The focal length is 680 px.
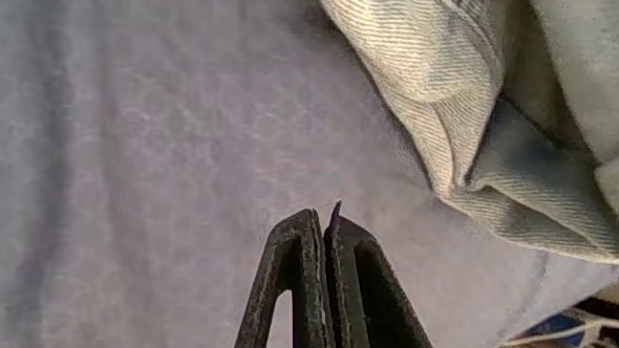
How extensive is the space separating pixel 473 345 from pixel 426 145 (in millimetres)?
124

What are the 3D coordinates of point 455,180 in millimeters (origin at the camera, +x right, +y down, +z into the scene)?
(55, 3, 268)

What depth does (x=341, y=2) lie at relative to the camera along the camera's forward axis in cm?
18.6

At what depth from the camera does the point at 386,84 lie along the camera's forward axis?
0.231 m

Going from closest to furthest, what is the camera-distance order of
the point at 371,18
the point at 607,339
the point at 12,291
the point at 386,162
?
the point at 12,291 < the point at 371,18 < the point at 386,162 < the point at 607,339

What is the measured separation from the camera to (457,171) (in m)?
0.264

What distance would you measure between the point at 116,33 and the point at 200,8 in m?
0.027

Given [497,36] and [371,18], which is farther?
[497,36]

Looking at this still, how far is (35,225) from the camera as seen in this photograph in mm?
159

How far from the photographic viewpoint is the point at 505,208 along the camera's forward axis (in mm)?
281

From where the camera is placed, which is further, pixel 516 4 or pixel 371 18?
pixel 516 4

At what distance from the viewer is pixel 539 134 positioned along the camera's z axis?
273 millimetres

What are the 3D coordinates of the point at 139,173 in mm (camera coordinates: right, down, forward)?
(-45, 0, 179)

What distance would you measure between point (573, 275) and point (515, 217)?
0.403 ft

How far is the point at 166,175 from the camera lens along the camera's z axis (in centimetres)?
18.6

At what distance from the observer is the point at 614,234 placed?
26.3cm

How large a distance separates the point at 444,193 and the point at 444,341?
0.261ft

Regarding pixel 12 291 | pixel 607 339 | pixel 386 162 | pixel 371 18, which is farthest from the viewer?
pixel 607 339

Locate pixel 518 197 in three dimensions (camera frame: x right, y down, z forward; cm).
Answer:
(8.0, 1.0, 27.1)

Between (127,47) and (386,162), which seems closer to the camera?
(127,47)

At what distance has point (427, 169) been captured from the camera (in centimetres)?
26.6

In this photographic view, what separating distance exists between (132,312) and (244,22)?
88 mm

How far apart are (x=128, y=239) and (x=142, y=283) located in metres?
0.014
